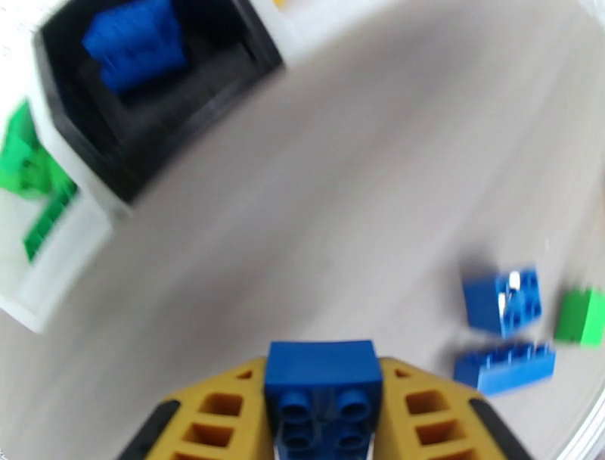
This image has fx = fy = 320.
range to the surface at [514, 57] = 21.3cm
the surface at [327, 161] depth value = 18.7cm
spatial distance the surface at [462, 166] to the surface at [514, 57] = 14.3cm
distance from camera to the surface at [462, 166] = 19.0cm
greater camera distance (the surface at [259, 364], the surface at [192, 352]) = The surface at [192, 352]
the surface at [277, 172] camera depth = 18.4cm
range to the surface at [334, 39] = 20.5cm
